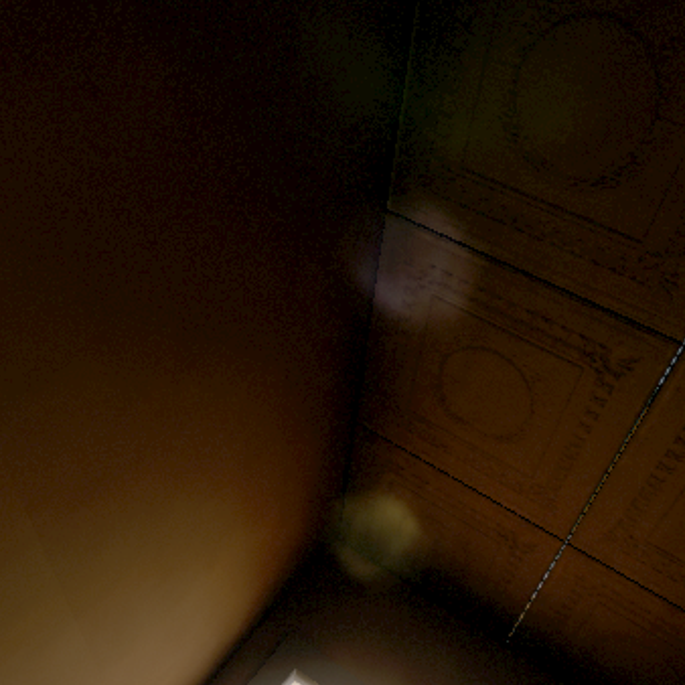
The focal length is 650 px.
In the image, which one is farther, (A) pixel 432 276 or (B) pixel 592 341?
(A) pixel 432 276

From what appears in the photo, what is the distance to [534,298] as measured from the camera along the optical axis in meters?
1.97

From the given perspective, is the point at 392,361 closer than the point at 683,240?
No

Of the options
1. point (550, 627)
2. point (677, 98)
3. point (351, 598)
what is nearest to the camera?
point (677, 98)

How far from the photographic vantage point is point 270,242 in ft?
5.58

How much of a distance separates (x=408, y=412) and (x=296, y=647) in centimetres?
126

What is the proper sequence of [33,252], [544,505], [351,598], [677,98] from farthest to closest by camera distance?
1. [351,598]
2. [544,505]
3. [677,98]
4. [33,252]

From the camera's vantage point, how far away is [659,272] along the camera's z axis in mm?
1702

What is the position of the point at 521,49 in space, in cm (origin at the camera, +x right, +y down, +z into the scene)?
(45, -71, 167)

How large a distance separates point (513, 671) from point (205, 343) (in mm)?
2266

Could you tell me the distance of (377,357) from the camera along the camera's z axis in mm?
2511

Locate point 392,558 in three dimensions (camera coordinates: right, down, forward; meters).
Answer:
(0.25, 1.10, 3.16)

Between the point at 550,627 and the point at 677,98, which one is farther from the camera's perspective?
the point at 550,627

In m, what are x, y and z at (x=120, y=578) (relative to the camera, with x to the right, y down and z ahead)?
(-0.61, 0.66, 1.78)

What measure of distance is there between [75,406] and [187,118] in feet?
2.00

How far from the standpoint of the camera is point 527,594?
2673mm

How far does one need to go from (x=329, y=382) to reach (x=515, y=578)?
1.22 m

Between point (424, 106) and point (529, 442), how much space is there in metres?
1.16

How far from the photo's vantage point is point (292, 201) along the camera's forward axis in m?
1.71

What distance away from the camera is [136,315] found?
141 centimetres

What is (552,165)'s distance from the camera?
69.0 inches

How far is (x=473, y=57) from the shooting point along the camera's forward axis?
1754 mm

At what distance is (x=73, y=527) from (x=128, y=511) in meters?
0.17
